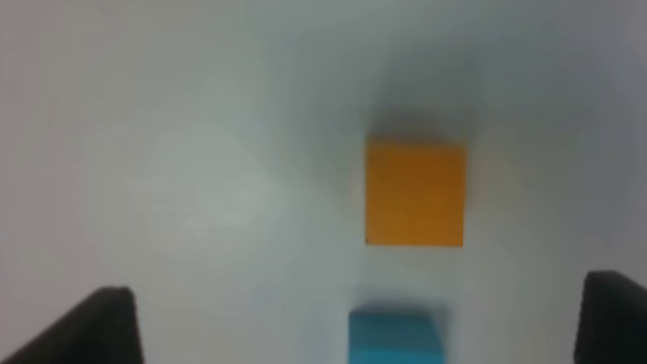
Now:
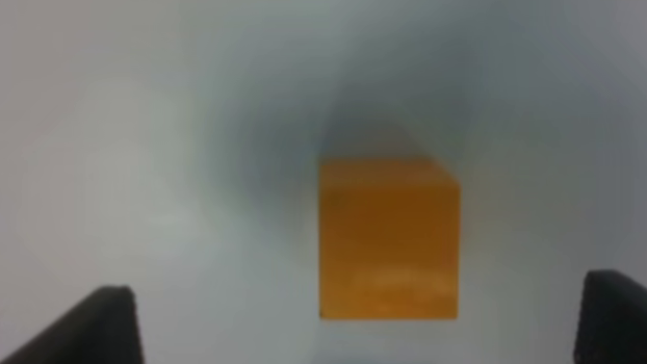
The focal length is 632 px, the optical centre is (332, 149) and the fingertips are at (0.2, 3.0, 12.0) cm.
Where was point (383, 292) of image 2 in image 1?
[410, 225]
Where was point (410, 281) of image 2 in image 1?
[429, 218]
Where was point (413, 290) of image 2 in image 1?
[432, 225]
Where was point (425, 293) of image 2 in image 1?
[440, 227]
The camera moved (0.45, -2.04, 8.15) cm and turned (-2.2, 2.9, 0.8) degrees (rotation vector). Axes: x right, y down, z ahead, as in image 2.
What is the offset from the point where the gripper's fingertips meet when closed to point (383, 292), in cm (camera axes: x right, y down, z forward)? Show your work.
Same point in image 1: (410, 225)
Lens distortion: small
Without the rotation = (410, 225) rotated by (2.2, -2.9, -0.8) degrees = (378, 199)
Parallax in y = 199 - 292 = -93 px
Pixels from centre = 199 - 149 = 50 px
Depth = (focal length * move down - pixels from centre * move ahead) / parallax = (632 * (-2.04) - 50 * 8.15) / (-93) = (-1289.28 - 407.5) / (-93) = -1696.78 / (-93) = 18.2 cm
Right of the camera = (x - centre x) * depth / focal length = (383 - 332) * 18.2 / 632 = 1.5 cm
Down from the camera = (y - centre y) * depth / focal length = (292 - 149) * 18.2 / 632 = 4.1 cm
Offset = (right, down, depth) - fingertips = (1.5, 4.1, 18.2) - (0.2, 3.0, 12.0) = (1.3, 1.1, 6.2) cm
Would the fingertips close on that exact spot? no
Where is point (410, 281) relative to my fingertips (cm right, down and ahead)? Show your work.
Same point in image 1: (429, 218)
Lens distortion: small
Without the rotation = (429, 218) rotated by (2.2, -2.9, -0.8) degrees = (397, 192)
Parallax in y = 192 - 281 = -89 px
Pixels from centre = 192 - 149 = 43 px
Depth = (focal length * move down - pixels from centre * move ahead) / parallax = (632 * (-2.04) - 43 * 8.15) / (-89) = (-1289.28 - 350.45) / (-89) = -1639.73 / (-89) = 18.4 cm
Right of the camera = (x - centre x) * depth / focal length = (410 - 332) * 18.4 / 632 = 2.3 cm
Down from the camera = (y - centre y) * depth / focal length = (281 - 149) * 18.4 / 632 = 3.8 cm
Offset = (right, down, depth) - fingertips = (2.3, 3.8, 18.4) - (0.2, 3.0, 12.0) = (2.1, 0.8, 6.4) cm
Would the fingertips close on that exact spot? no
